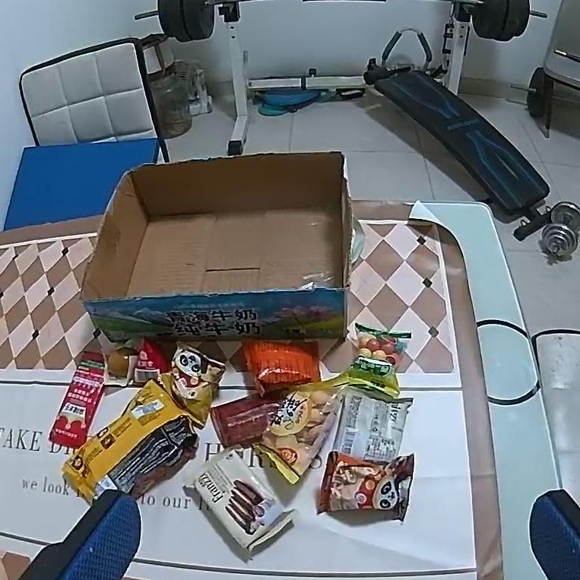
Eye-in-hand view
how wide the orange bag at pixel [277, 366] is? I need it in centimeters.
Probably around 5.6 cm.
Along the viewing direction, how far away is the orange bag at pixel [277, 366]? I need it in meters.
Approximately 0.545 m.
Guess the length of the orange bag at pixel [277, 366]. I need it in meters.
My estimate is 0.088 m.
